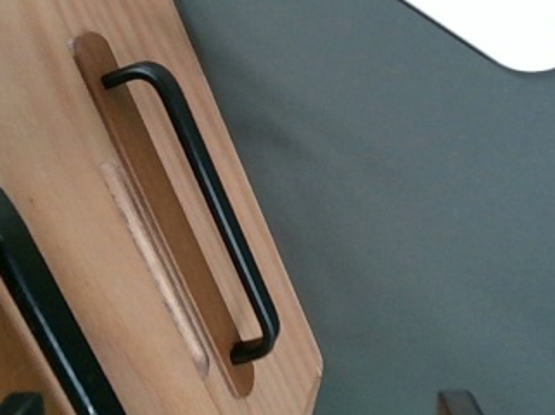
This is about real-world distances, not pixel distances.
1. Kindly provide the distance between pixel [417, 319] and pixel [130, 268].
About 10.0 inches apart.
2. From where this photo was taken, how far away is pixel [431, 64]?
The depth is 16.1 inches.
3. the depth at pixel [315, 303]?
The camera is 19.7 inches from pixel [315, 303].
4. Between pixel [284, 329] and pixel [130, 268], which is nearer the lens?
Pixel [130, 268].
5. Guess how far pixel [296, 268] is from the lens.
Maybe 19.3 inches.
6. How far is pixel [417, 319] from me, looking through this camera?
About 19.1 inches from the camera.
